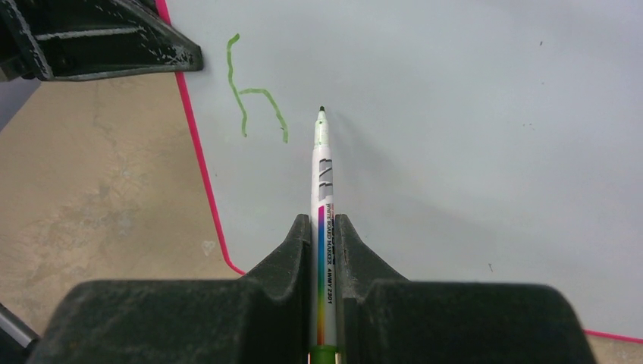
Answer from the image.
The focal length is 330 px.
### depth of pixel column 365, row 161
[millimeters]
Looks like 232 mm.

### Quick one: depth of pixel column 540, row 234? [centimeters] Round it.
The camera is 24 cm from pixel column 540, row 234.

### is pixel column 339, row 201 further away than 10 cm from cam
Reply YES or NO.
YES

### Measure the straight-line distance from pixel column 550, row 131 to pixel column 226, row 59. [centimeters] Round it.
Estimated: 20 cm.

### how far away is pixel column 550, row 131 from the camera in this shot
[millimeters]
Estimated at 196 mm.

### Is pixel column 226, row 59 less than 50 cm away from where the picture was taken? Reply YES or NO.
YES

